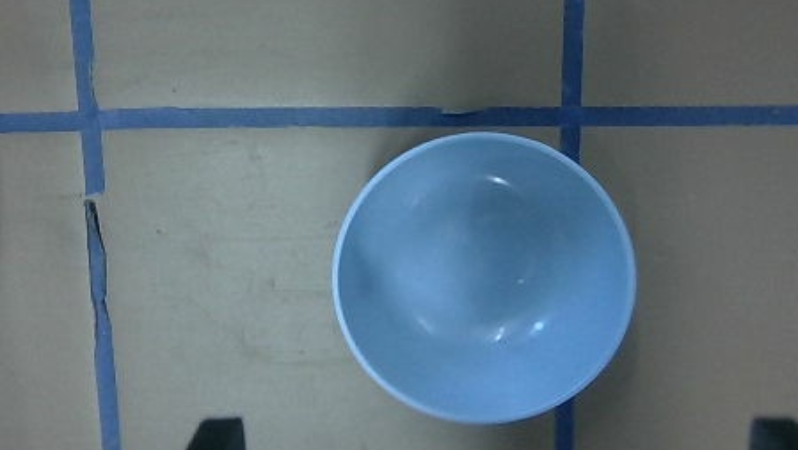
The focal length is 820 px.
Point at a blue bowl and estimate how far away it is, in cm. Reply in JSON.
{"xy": [482, 271], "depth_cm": 42.6}
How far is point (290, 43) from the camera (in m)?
0.413
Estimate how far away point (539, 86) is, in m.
0.416
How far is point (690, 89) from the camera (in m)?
0.415
